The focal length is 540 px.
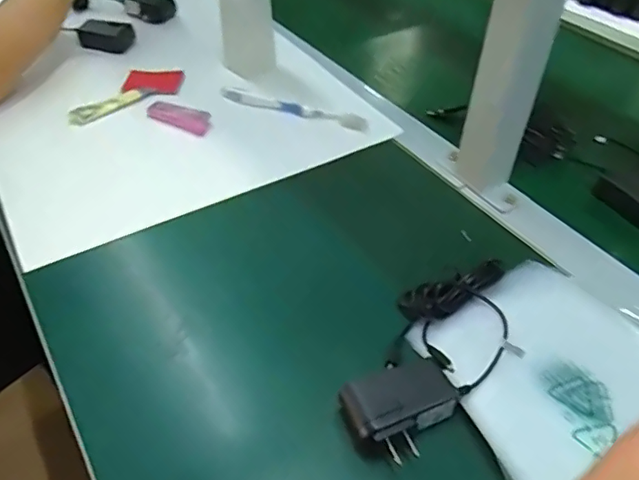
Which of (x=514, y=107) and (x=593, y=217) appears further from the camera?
(x=593, y=217)

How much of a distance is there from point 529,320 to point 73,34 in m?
0.691

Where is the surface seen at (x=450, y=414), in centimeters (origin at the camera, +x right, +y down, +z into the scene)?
(9.0, 12.0, 37.2)

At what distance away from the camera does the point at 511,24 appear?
455mm

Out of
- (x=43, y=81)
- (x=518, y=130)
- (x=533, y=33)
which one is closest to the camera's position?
(x=533, y=33)

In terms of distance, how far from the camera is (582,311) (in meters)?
0.430

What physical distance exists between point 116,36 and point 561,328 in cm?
69.2

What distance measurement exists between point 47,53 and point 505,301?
2.138 feet

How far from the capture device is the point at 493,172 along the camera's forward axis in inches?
21.28

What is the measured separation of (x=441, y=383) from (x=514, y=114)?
27.2 centimetres

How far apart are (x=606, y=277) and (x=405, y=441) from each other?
0.768ft

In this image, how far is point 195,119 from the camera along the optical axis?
2.075ft

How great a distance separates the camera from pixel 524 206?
537mm

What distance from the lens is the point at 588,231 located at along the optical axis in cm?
59.6

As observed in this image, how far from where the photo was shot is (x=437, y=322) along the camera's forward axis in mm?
433

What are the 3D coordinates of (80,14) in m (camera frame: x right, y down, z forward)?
(-0.378, -0.356, 0.854)

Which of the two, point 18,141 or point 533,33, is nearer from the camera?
point 533,33

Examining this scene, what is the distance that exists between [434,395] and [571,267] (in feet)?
0.629

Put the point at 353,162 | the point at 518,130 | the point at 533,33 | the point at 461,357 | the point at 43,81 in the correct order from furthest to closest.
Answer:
the point at 43,81 → the point at 353,162 → the point at 518,130 → the point at 533,33 → the point at 461,357

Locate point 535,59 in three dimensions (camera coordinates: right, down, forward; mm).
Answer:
(188, -157, 470)

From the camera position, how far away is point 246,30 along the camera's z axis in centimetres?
68.7

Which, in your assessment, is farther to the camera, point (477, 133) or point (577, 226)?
point (577, 226)

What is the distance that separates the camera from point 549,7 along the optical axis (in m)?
0.442
